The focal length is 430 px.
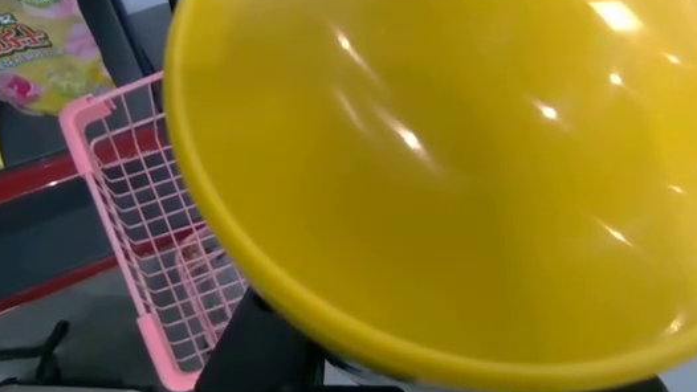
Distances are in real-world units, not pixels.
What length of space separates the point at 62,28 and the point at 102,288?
0.73 meters

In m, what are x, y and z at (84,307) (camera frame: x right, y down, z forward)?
(-0.630, 0.269, 1.069)

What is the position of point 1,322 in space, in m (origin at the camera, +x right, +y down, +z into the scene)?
(-0.786, 0.288, 1.027)

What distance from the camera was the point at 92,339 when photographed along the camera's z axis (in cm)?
106.1

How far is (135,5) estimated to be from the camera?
3.883ft

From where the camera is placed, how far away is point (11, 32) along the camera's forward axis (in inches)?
21.31

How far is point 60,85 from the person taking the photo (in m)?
0.62

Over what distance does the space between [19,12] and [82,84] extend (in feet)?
0.40

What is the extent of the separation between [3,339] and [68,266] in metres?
0.24

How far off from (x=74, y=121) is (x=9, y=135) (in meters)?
0.28

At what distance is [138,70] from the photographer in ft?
2.34

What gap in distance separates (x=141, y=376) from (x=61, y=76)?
76.3 centimetres

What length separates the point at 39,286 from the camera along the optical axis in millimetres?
963

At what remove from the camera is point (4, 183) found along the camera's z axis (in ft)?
2.10

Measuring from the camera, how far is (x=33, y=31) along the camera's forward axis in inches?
21.46

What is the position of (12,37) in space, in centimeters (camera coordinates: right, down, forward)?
(-40.4, -19.1, 54.7)

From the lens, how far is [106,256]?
3.255 ft
